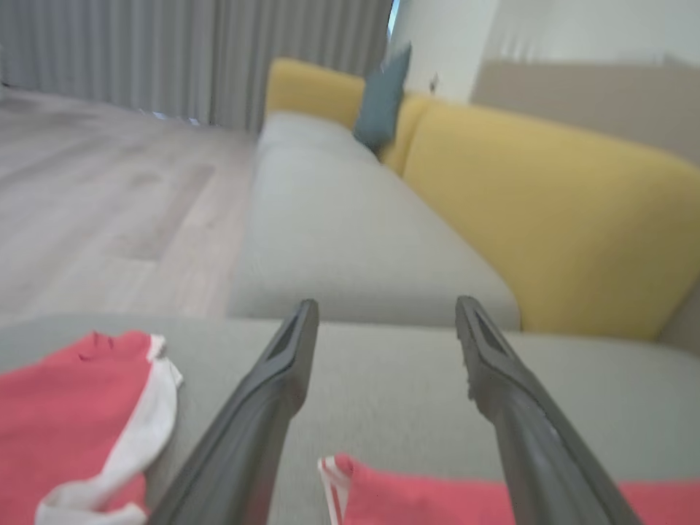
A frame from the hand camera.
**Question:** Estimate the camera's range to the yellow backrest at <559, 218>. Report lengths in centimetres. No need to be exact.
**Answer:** 69

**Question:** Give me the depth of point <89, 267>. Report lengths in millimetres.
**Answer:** 1084

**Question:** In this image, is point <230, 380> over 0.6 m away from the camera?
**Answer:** No

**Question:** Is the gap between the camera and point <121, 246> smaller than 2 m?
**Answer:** Yes

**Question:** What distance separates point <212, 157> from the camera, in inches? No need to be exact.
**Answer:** 95

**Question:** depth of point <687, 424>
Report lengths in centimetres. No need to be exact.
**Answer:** 38

